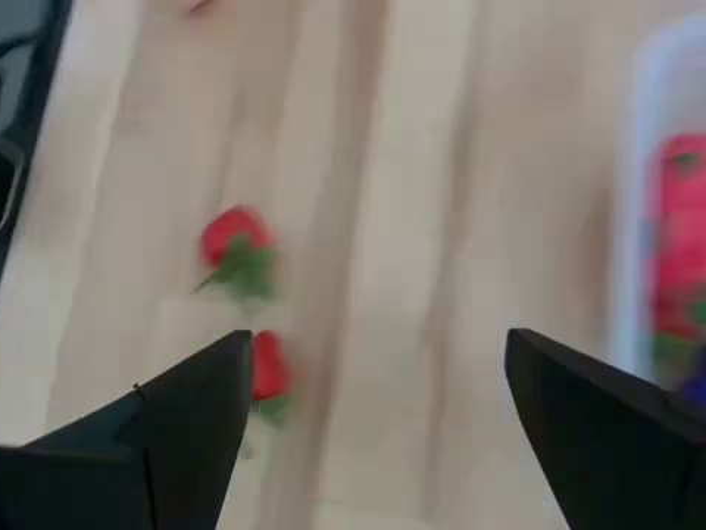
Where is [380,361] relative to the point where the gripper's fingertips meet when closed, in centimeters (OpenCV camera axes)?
(0.6, 2.4, 10.3)

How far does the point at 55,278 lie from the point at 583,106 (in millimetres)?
273

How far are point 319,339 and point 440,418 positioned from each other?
6.3 centimetres

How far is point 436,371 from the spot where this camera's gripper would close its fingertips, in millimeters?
108

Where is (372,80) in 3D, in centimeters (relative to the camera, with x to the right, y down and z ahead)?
(1.0, -9.2, 23.8)

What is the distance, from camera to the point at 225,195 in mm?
236

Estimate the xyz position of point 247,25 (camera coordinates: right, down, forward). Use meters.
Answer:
(-0.057, -0.128, 0.252)

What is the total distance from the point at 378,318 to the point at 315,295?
3.1cm

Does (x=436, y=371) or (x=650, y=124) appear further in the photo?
(x=436, y=371)

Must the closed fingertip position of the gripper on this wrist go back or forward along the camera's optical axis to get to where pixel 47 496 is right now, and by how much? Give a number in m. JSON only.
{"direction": "back", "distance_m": 0.069}

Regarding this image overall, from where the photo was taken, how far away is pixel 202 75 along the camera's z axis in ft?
0.82

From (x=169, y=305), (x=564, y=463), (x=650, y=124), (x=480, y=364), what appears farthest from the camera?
(x=169, y=305)

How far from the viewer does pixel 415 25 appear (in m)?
0.24

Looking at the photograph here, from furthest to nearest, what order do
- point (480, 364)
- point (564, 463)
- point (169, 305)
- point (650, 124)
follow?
point (169, 305), point (480, 364), point (650, 124), point (564, 463)

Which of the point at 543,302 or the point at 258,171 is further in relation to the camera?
the point at 258,171

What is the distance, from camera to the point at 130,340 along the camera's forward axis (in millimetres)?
228

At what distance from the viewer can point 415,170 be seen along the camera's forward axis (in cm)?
22.7

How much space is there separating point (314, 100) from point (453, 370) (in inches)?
5.78

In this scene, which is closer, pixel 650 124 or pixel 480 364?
pixel 650 124

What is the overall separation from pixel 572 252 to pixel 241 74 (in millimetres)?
185

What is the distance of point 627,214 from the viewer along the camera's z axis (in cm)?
16.9

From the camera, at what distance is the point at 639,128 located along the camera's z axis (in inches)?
6.62

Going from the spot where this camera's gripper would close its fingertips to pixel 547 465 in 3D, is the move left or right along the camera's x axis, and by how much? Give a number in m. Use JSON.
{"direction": "right", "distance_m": 0.031}

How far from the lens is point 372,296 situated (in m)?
0.22

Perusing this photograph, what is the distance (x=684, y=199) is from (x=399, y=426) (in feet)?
0.45

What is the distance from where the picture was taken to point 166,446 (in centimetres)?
6.2

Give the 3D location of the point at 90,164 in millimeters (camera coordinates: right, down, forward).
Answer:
(-141, -54, 249)
